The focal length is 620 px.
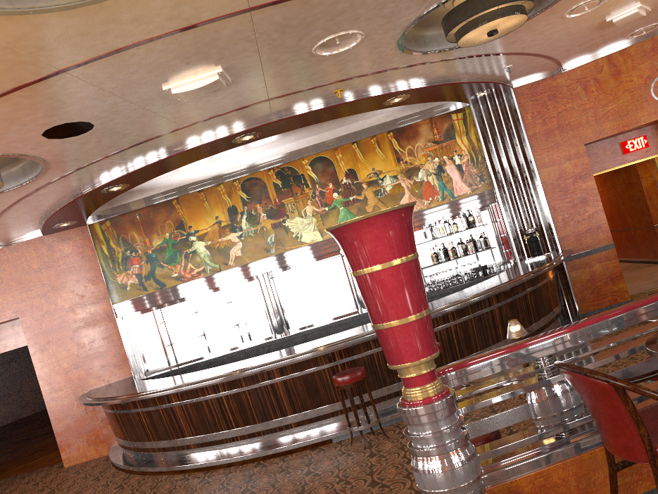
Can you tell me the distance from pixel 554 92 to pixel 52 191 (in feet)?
23.2

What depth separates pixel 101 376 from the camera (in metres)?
9.70

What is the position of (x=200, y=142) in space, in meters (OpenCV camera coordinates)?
(-1.44, -1.17, 7.02)

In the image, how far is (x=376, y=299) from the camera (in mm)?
2433

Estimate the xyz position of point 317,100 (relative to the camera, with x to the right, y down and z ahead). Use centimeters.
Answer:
(-13, -159, 687)

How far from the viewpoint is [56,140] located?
5.52 m

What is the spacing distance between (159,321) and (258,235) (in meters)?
2.17

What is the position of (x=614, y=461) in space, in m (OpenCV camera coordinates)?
(1.24, 0.93, 2.69)

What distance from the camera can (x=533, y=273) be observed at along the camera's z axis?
762 cm

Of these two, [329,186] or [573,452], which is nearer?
[573,452]

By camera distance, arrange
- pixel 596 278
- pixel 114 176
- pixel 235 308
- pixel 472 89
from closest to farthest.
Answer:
pixel 114 176, pixel 472 89, pixel 596 278, pixel 235 308

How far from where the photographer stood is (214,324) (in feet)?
32.9

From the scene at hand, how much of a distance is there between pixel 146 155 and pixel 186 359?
4.21 metres

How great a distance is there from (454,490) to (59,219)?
7.75 meters

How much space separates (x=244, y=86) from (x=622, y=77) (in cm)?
601

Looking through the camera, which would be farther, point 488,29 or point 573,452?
point 488,29

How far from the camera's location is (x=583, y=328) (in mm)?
2916

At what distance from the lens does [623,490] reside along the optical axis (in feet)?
9.32

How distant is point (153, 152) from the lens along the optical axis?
6.93 meters

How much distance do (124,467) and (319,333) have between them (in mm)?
3304

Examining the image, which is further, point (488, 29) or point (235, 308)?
point (235, 308)

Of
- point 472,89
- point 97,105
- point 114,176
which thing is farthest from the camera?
point 472,89

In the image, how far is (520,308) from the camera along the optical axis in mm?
7710
